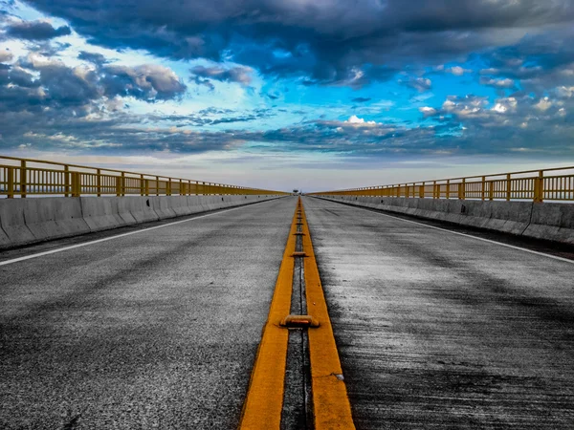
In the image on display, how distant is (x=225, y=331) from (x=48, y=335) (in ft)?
4.33

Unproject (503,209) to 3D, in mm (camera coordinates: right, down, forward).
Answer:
(6362, -154, 16078)

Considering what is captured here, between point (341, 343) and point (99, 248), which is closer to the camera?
point (341, 343)

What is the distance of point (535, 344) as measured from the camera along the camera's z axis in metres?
3.99

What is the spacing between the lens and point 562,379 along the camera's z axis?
128 inches

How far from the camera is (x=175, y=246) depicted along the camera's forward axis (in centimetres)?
1034

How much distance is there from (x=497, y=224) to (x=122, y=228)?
10.7 meters

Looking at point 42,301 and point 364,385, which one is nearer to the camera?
point 364,385

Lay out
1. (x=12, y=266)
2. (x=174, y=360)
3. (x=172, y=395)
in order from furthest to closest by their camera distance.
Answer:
(x=12, y=266)
(x=174, y=360)
(x=172, y=395)

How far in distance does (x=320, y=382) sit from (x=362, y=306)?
2176 mm

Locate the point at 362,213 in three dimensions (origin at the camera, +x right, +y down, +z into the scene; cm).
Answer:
(371, -7, 2708)

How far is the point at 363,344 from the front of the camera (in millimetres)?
3906

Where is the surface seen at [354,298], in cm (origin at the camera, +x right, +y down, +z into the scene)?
(68, 85, 554)

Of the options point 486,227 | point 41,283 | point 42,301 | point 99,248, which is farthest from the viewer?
point 486,227

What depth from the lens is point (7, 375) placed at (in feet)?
10.7

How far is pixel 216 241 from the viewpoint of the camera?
11.3 meters

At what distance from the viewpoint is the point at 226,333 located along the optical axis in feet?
13.6

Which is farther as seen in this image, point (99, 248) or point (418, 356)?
point (99, 248)

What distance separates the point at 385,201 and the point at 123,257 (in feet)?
108

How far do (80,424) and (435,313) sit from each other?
327 centimetres

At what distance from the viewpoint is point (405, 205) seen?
31000mm

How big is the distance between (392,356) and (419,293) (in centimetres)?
230

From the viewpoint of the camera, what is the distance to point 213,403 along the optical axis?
2.81 meters
